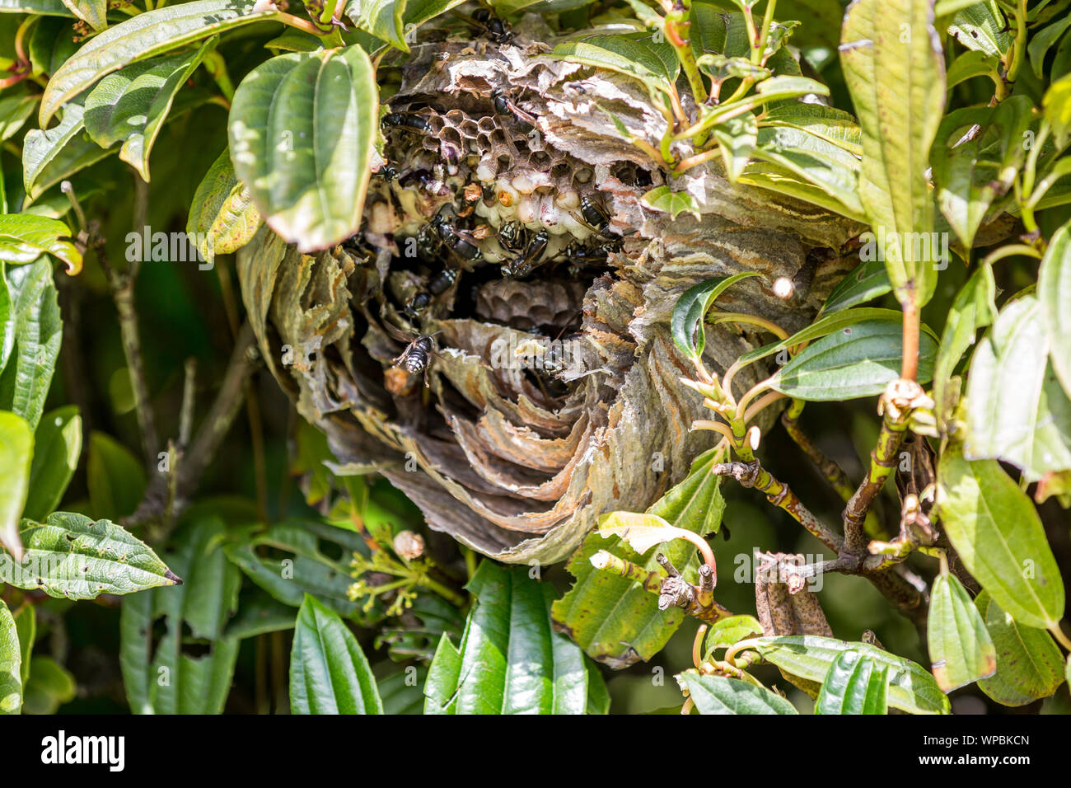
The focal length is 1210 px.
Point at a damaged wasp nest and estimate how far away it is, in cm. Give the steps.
Pixel: (521, 299)
Endpoints: (316, 424), (718, 175)
Size in pixels = √((718 − 316)² + (424 − 175)²) = 473 px
Real size ≈ 15.8 cm
Depth = focal length × real size ÷ size in pixels = 1210 × 15.8 ÷ 473 = 40.4 cm
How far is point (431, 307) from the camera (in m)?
0.426
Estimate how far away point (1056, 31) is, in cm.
36.0
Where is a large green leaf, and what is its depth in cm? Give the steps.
Pixel: (624, 601)
Endpoints: (584, 649), (718, 457)
Size in pixels = √((718 − 584)² + (649 − 457)²) = 234 px
Real size ≈ 7.8 cm
Depth = focal length × real size ÷ size in pixels = 1210 × 7.8 ÷ 234 = 40.3 cm
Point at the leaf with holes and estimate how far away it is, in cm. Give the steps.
Pixel: (999, 538)
Endpoints: (946, 448), (1053, 624)
Size in pixels = √((1053 − 946)² + (624 − 448)²) = 206 px
Real size ≈ 5.6 cm
Depth = focal length × real size ÷ size in pixels = 1210 × 5.6 ÷ 206 = 32.9 cm
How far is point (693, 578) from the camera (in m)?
0.389
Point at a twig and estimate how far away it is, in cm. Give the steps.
Pixel: (778, 498)
Endpoints: (721, 462), (842, 544)
Size in pixels = √((842 − 721)² + (544 − 462)²) = 146 px
Real size ≈ 4.6 cm
Depth = focal length × real size ÷ size in pixels = 1210 × 4.6 ÷ 146 = 38.1 cm
